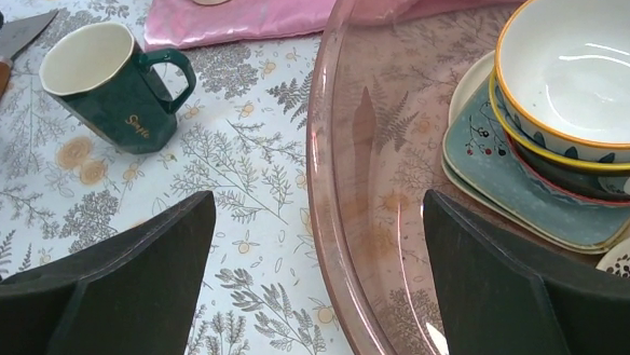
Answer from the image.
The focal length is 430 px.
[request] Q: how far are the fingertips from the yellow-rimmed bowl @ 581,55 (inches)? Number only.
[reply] 7.3
